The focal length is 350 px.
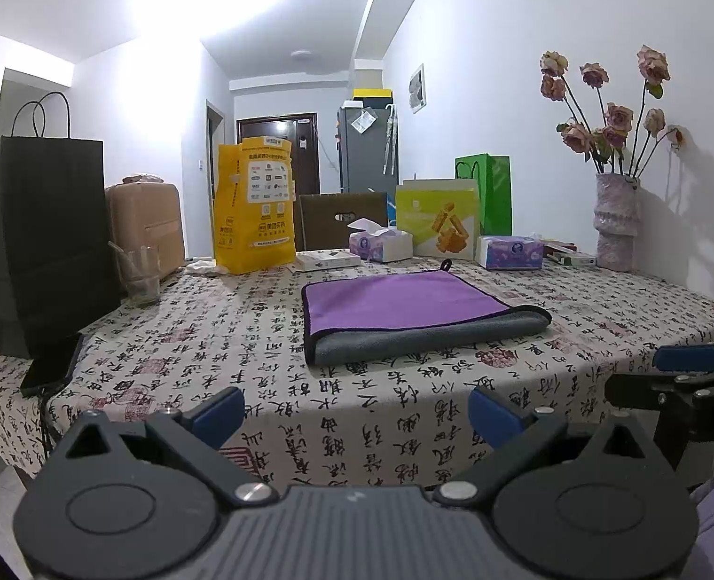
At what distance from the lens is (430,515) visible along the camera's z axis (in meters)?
0.050

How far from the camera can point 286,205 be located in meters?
0.826

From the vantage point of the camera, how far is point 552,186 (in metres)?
1.116

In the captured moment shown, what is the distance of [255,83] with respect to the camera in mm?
4294

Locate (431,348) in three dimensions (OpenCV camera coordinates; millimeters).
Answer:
(80, 62, 369)

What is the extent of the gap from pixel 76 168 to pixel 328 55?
4.282 metres

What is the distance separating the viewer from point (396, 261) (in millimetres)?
845

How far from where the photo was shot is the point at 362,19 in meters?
2.757

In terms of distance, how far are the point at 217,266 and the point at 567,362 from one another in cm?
76.6

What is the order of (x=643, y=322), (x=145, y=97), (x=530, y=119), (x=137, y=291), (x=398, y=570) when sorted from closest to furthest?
(x=398, y=570) < (x=643, y=322) < (x=137, y=291) < (x=530, y=119) < (x=145, y=97)

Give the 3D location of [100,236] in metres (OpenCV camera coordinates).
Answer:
(-0.469, -0.104, 0.513)

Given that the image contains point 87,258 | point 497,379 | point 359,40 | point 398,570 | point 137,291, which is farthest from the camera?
point 359,40

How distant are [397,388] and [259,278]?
0.520 metres

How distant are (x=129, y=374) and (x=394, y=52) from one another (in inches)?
148.72

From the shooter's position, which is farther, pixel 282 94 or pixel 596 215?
pixel 282 94

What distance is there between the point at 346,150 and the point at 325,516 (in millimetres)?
3601

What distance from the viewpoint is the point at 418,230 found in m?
0.891

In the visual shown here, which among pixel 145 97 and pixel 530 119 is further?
pixel 145 97

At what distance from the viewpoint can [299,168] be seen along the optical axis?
4.955 meters

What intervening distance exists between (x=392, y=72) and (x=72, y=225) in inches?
141.69

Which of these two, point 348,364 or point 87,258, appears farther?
point 87,258

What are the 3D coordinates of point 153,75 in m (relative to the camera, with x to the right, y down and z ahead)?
(-1.903, -2.037, 2.437)

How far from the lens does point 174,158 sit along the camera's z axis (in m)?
2.673
